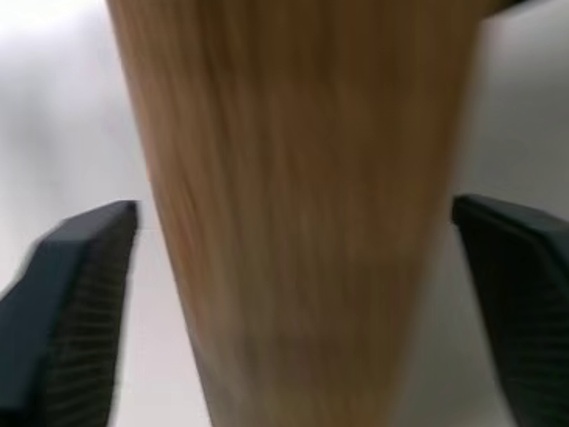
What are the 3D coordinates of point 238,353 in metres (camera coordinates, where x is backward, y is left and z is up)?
(-0.100, 0.007, -0.022)

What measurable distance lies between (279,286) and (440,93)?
0.034 m

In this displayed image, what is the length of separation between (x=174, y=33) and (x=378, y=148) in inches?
1.05

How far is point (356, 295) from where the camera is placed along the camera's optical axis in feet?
0.294

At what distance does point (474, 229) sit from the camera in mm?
94

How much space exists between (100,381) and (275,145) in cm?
3.7

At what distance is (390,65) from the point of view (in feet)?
0.217

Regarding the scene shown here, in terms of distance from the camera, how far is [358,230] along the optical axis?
0.080 metres

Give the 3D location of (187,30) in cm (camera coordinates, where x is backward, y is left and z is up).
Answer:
(-6.4, 1.0, 2.0)

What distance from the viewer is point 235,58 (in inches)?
2.55

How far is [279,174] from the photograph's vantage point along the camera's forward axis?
73mm

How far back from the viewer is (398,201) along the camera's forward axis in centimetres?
7.9

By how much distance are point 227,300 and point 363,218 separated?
0.025 meters

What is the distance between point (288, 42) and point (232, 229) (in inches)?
1.06

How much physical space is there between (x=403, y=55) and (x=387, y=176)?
0.62 inches

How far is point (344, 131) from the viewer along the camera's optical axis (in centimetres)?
7.0

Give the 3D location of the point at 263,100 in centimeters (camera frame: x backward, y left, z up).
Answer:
(-6.7, 0.2, 1.3)

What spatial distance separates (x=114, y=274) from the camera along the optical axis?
8.3 cm
